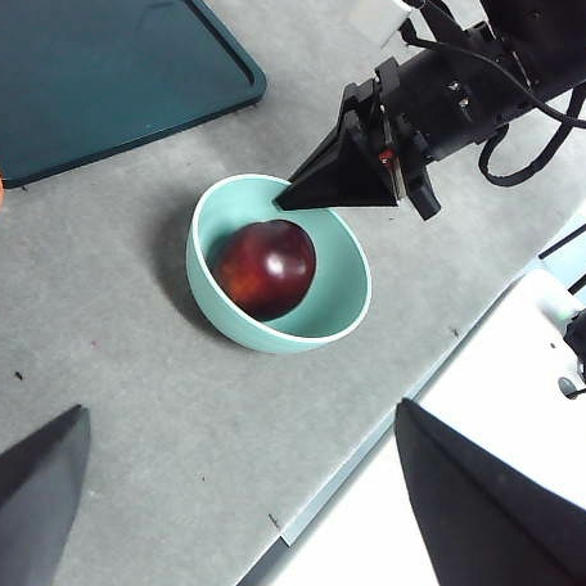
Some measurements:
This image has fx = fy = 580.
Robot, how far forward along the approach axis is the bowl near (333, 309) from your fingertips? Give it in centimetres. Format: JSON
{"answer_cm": 23.2}
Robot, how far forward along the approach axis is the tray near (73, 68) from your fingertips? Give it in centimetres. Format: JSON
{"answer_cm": 34.7}
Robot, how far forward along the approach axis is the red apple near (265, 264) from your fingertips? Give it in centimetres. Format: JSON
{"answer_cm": 21.9}
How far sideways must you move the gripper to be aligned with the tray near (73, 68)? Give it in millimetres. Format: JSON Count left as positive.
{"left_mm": 125}
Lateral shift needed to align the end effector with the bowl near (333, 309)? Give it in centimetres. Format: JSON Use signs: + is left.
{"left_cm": -5.5}
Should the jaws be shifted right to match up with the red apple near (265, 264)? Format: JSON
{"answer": true}
